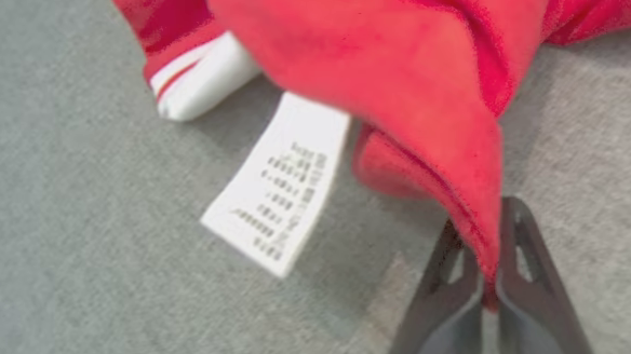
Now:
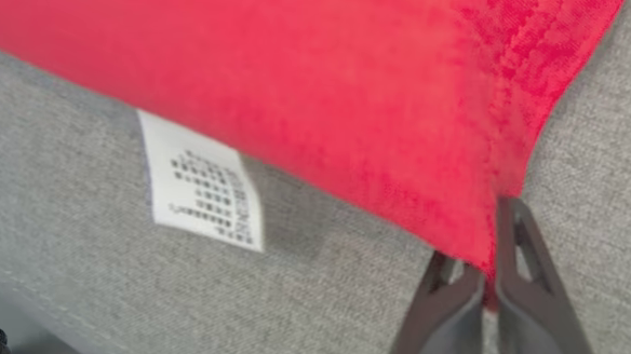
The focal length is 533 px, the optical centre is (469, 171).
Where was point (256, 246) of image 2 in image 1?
moved
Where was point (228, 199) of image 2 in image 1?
moved
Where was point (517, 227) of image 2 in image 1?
on the gripper
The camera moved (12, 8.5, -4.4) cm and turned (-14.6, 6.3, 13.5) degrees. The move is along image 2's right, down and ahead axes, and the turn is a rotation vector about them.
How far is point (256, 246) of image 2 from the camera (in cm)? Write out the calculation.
In image 1: it moved, so can't triangulate
Estimated depth ≈ 11.0 cm
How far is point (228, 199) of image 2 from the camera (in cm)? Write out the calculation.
In image 1: it moved, so can't triangulate
Estimated depth ≈ 10.8 cm
